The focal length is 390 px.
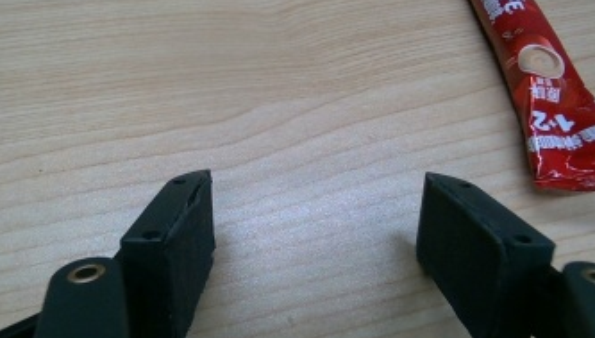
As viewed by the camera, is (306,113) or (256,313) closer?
(256,313)

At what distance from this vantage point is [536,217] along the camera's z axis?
11.9cm

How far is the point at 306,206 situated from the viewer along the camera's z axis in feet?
0.386

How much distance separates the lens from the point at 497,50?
0.492 feet

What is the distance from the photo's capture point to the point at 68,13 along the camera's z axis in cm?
15.8

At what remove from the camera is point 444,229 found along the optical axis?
8.4 cm

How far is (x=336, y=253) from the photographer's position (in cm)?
11.0

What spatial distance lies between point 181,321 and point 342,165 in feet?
0.238

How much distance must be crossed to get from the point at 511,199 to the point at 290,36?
98mm

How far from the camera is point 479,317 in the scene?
0.237 ft

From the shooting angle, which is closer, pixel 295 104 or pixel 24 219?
pixel 24 219

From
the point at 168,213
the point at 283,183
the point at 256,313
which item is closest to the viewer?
the point at 168,213

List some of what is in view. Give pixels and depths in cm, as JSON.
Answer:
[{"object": "sachet", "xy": [540, 72], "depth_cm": 13.2}]

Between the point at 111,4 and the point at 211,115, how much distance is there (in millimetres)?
76

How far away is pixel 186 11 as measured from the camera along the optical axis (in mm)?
160

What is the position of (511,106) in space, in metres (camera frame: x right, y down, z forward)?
(0.076, -0.022, 0.141)

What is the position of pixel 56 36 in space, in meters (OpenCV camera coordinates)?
(-0.096, -0.053, 0.150)

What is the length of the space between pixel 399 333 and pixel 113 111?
0.115m
